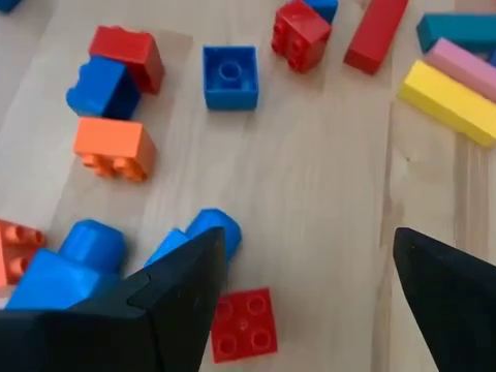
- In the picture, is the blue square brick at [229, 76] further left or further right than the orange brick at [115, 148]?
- right
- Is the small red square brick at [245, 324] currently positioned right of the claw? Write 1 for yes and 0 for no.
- 0
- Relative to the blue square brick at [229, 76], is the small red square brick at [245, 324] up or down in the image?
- down
